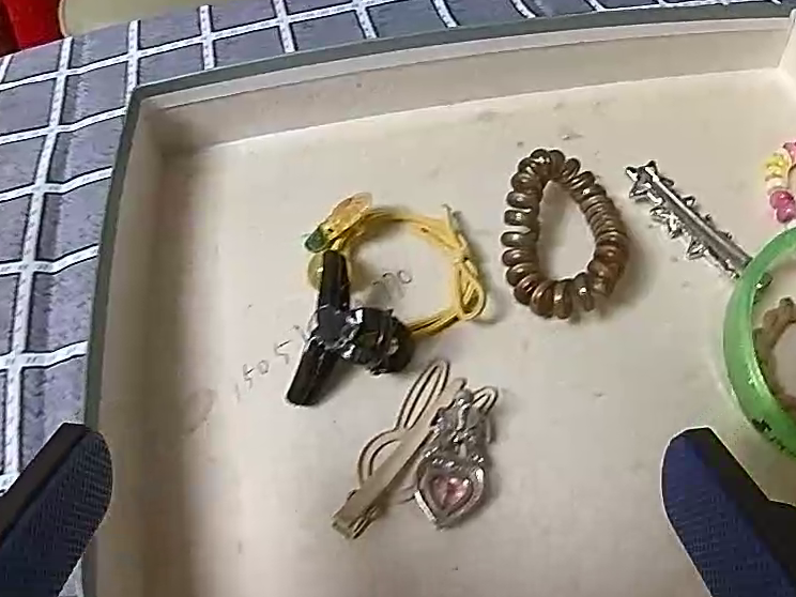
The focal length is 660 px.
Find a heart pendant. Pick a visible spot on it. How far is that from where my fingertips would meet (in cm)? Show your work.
Where the fingertips would meet: pixel (383, 412), depth ≈ 13.1 cm
Heart pendant: pixel (450, 487), depth ≈ 15.8 cm
Forward = object depth - fingertip depth = 15.8 - 13.1 = 2.7 cm
Right of the fingertips ≈ 1.7 cm
Down from the fingertips ≈ 2.8 cm
Straight-line distance = sqrt(forward^2 + right^2 + down^2) = sqrt(2.7^2 + 1.7^2 + 2.8^2) = 4.2 cm
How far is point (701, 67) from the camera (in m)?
0.260
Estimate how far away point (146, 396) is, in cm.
17.6
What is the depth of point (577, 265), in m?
0.201
